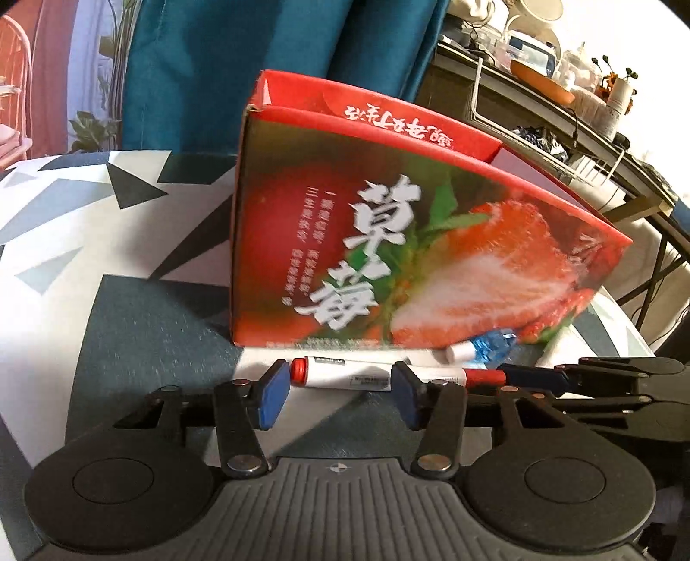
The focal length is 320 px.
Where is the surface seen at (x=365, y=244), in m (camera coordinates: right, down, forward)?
(0.012, -0.021, 0.143)

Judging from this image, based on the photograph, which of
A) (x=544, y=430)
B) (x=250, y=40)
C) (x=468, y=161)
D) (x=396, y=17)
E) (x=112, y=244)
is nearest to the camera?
(x=544, y=430)

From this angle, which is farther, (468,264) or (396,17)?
(396,17)

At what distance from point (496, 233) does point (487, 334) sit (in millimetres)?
91

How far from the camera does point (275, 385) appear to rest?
0.116m

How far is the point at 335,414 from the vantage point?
163 millimetres

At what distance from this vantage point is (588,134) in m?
0.444

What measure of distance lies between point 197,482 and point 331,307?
0.122m

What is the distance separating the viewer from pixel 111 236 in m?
0.212

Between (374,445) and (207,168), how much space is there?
0.338m

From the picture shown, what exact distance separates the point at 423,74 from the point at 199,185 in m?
0.410

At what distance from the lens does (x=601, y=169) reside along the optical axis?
31.02 inches

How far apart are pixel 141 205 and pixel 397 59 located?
0.373 m

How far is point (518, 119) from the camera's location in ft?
1.769

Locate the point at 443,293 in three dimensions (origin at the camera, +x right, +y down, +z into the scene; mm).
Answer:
(59, 1, 176)

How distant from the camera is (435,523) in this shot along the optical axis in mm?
43

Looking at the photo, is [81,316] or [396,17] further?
[396,17]

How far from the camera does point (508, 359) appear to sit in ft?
0.754

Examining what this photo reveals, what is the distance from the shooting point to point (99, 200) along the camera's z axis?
0.242 meters

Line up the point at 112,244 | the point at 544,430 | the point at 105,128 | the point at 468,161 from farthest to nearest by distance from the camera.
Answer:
the point at 105,128 → the point at 112,244 → the point at 468,161 → the point at 544,430

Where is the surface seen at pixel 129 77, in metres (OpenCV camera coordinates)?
(-0.252, -0.258, 0.262)

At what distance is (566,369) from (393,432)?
13.2cm
